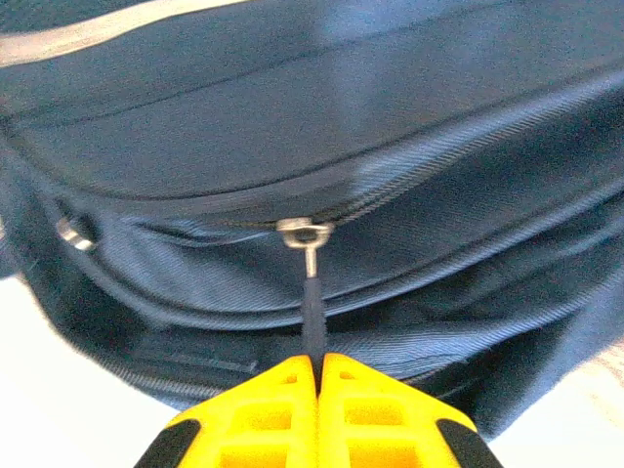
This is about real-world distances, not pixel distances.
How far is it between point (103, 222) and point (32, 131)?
5.7 centimetres

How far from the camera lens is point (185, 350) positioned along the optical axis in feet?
0.491

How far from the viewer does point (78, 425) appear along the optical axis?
19.5 cm

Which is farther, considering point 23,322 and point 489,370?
point 23,322

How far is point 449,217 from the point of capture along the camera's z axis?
139 mm

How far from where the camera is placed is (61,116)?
163mm

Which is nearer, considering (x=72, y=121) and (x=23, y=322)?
(x=72, y=121)

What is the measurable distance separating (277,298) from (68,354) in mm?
139

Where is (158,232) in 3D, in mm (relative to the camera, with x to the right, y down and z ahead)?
(-56, -1, 140)

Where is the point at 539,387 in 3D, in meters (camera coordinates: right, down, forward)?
(0.096, 0.065, 0.159)

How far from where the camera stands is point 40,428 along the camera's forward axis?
0.647 ft

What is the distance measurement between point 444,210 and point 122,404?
0.598ft

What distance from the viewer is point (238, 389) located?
0.248 ft

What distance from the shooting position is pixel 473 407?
0.165 m

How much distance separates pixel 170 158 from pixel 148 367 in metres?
0.082

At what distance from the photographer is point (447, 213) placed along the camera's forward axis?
14.0 centimetres

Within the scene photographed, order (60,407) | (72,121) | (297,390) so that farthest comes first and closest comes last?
(60,407), (72,121), (297,390)

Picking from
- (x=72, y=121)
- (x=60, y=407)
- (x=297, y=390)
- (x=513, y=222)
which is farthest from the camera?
(x=60, y=407)

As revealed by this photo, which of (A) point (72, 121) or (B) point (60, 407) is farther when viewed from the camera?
(B) point (60, 407)

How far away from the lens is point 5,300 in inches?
8.44

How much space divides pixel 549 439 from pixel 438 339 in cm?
8.1

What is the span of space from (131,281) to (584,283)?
0.571 feet

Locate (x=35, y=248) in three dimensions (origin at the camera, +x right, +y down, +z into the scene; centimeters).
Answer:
(-11.4, 0.6, 15.6)
